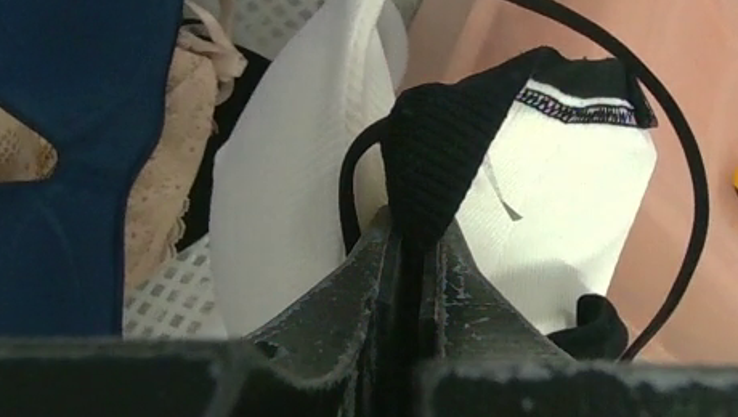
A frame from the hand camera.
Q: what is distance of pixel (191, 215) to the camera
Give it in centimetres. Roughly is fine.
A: 37
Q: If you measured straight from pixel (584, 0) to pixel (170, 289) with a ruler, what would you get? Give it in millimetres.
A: 263
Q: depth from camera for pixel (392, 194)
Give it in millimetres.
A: 125
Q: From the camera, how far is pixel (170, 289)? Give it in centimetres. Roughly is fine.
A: 35
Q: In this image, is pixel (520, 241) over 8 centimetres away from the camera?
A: yes
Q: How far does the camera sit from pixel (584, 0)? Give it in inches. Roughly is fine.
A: 14
